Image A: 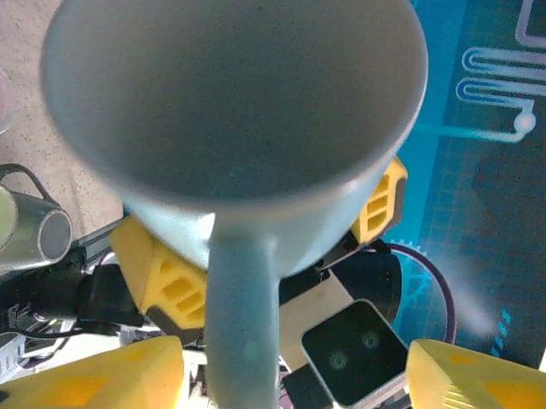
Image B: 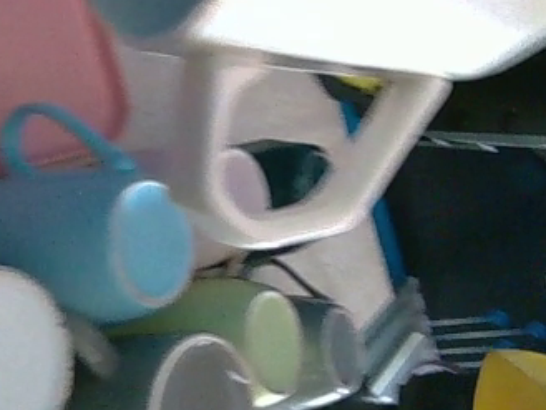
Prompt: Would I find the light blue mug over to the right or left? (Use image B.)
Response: Left.

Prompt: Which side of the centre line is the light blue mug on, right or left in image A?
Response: Left.

